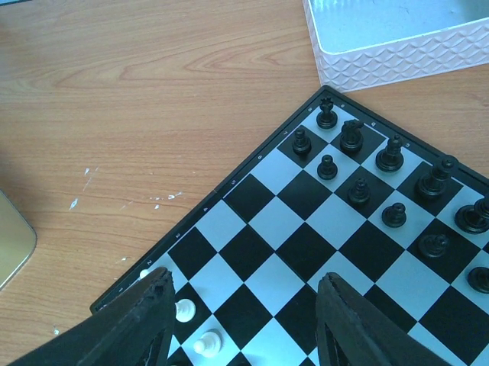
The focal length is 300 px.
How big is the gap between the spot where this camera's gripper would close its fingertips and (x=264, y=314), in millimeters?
127

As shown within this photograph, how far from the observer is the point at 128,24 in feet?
1.40

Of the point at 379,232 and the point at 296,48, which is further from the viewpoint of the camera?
the point at 296,48

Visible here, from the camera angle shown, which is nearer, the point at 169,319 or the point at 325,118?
the point at 169,319

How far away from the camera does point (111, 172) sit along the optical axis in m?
0.32

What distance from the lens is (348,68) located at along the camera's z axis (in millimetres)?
259

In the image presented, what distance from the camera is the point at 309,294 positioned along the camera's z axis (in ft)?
0.67

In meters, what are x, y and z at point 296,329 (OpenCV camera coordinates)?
(0.035, 0.098, 0.198)

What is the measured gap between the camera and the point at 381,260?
20.3 centimetres

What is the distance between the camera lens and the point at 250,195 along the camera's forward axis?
248 millimetres

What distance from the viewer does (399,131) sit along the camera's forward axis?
0.24 metres

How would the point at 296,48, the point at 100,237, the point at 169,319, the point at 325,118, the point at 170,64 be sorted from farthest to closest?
the point at 170,64, the point at 296,48, the point at 100,237, the point at 325,118, the point at 169,319

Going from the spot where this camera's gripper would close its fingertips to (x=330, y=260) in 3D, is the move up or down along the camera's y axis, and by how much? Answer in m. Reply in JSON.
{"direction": "down", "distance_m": 0.023}

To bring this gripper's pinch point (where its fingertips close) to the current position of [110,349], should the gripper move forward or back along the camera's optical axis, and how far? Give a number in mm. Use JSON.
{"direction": "back", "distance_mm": 42}

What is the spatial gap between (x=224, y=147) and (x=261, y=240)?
0.350ft

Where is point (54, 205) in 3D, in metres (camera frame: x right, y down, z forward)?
(-0.206, 0.026, 0.320)

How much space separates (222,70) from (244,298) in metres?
0.25

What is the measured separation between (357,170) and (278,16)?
230mm

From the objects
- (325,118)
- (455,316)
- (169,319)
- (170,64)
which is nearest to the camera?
(169,319)

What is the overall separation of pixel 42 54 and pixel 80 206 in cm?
29.7

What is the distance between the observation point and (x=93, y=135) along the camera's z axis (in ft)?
1.15

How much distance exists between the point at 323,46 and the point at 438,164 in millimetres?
188

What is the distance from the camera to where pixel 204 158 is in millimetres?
295

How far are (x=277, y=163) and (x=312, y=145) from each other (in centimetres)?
3.3

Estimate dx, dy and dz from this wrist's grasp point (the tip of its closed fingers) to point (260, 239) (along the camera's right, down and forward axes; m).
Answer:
(0.011, 0.012, 0.135)

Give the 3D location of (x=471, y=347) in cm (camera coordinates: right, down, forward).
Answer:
(13.1, 9.6, 17.2)
